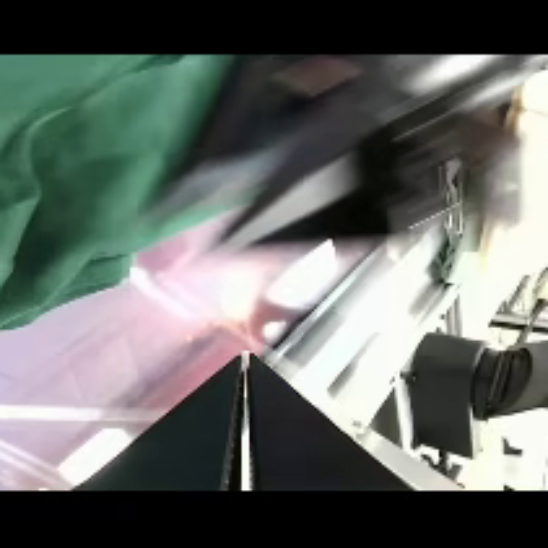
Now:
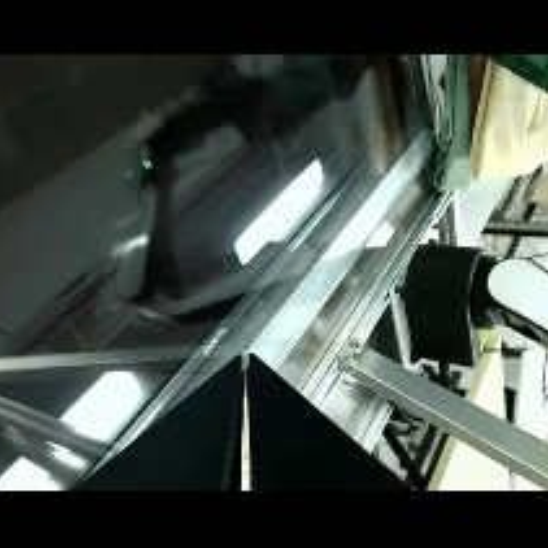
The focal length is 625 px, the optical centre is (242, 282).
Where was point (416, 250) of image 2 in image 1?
[424, 337]
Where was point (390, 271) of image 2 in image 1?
[397, 355]
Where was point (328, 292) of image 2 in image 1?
[337, 371]
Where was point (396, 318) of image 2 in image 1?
[399, 403]
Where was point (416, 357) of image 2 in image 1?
[417, 443]
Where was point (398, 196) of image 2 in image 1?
[409, 283]
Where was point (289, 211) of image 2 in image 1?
[305, 290]
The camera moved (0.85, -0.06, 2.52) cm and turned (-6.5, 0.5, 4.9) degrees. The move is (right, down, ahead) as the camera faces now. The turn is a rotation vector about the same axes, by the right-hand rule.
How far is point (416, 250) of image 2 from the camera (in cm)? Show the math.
Match in image 1: (424, 337)
Lens distortion: small
Without the rotation = (424, 337) rotated by (6.5, -0.5, -4.9) degrees = (419, 251)
Disparity in x = 419 − 416 = 3 px, too small to triangulate
Depth ≈ 71.4 cm
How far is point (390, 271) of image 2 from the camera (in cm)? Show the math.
Match in image 1: (397, 355)
Lens distortion: small
Without the rotation = (397, 355) rotated by (6.5, -0.5, -4.9) degrees = (393, 271)
Disparity in x = 393 − 390 = 3 px, too small to triangulate
Depth ≈ 68.6 cm
